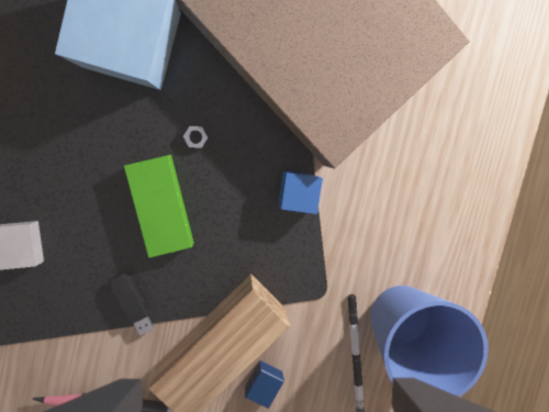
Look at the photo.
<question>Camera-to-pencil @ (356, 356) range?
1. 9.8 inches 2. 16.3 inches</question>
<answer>2</answer>
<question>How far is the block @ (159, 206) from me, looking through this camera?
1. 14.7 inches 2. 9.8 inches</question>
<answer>1</answer>
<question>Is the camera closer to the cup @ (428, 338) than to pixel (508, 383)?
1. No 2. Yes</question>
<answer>2</answer>
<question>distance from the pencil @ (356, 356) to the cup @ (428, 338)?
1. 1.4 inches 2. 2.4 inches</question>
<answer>2</answer>
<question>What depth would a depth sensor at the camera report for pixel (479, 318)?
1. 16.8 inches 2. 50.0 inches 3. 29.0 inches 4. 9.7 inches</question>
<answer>1</answer>
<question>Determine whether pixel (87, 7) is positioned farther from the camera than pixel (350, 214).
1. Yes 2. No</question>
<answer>2</answer>
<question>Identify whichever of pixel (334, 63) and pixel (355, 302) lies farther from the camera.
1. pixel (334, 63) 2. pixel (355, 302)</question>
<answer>2</answer>
